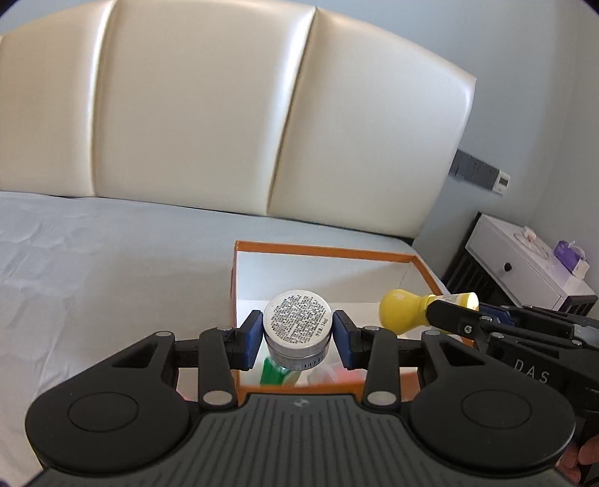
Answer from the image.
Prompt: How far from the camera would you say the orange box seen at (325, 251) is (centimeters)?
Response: I'd say 39.0 centimeters.

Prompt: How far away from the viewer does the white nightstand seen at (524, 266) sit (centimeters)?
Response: Looks like 62.3 centimeters.

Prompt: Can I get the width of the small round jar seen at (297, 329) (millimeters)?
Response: Somewhere near 33 millimeters.

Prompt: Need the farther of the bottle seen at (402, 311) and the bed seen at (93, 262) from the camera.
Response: The bed is further away.

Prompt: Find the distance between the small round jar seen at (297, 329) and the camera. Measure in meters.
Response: It's about 0.132 meters away.

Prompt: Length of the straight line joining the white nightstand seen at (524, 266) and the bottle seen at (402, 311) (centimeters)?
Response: It comes to 71.9 centimeters.

